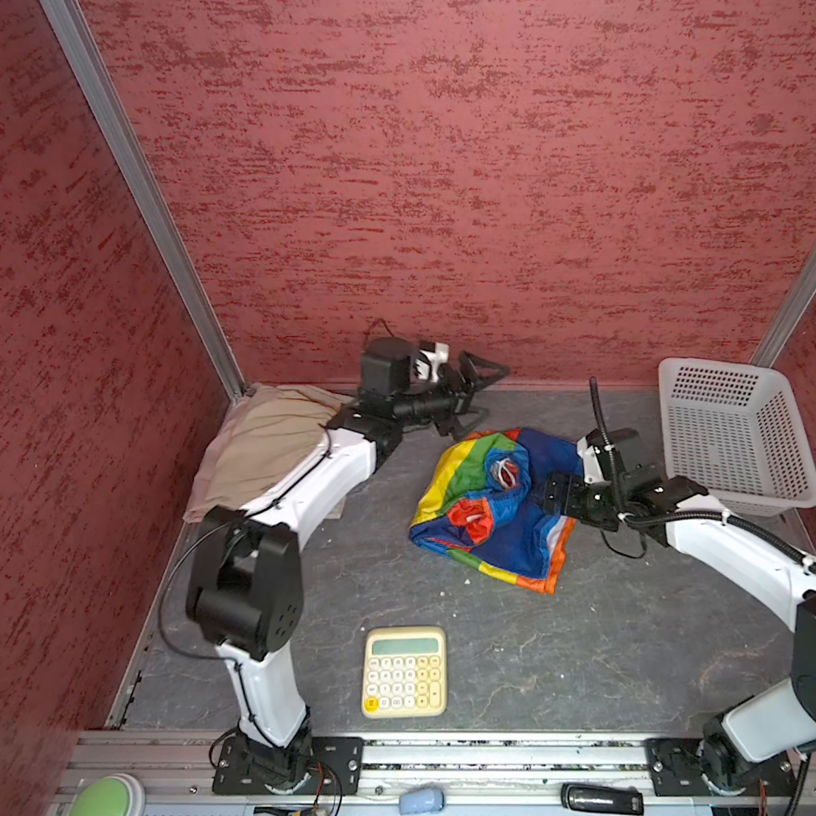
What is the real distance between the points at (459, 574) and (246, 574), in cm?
48.3
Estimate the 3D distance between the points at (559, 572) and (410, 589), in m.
0.259
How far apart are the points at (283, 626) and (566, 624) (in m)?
0.523
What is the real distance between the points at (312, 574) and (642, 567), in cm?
59.2
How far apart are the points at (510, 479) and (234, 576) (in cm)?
56.8
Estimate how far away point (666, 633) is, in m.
0.885
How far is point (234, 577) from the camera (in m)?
0.517
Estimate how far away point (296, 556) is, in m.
0.509
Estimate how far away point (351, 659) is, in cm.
85.2
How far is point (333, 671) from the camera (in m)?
0.840
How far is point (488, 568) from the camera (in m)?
0.933
